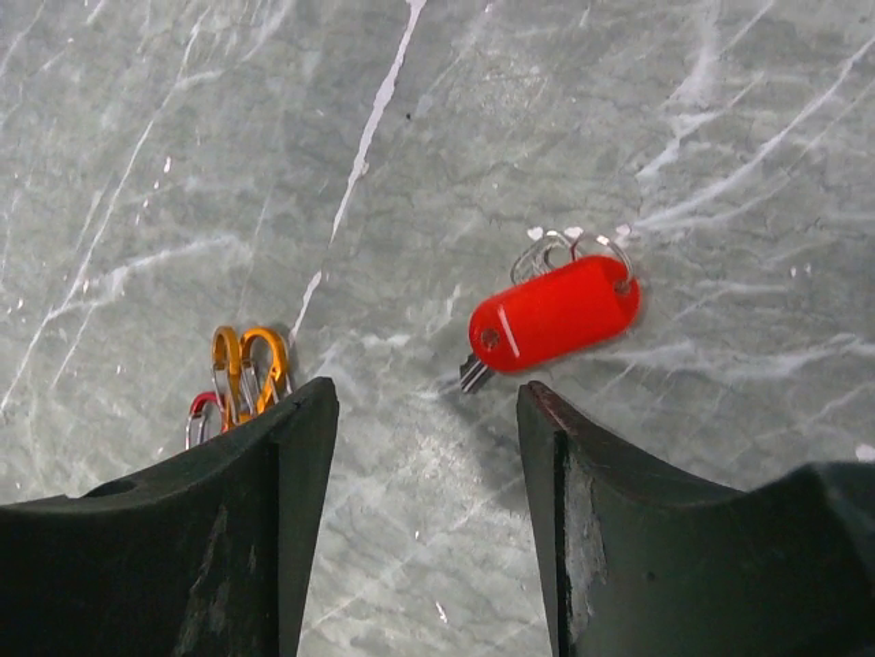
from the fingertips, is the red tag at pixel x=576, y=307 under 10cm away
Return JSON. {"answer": true}
